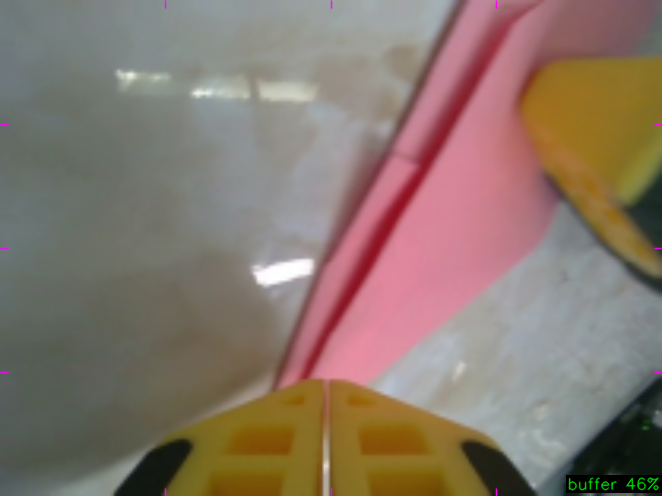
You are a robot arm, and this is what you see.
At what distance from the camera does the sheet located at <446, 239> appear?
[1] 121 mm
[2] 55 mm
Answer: 1
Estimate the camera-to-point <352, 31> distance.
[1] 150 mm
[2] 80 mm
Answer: 2
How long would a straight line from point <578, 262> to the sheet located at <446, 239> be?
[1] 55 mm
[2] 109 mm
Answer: 2
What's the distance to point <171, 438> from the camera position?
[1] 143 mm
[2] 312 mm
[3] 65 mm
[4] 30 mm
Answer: 3
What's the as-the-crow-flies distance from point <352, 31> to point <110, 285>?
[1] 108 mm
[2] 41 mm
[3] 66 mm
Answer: 3
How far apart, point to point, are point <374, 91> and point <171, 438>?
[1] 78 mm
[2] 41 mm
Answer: 1
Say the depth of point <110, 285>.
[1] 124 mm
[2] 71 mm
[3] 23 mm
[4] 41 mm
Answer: 2
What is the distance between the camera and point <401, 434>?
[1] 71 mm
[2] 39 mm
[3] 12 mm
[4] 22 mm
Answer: 1
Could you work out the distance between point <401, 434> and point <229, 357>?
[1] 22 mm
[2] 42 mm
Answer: 2
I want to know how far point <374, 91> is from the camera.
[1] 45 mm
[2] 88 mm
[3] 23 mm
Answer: 2
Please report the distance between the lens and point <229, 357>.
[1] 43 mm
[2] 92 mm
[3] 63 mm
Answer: 2
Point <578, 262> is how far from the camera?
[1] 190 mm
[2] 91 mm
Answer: 1
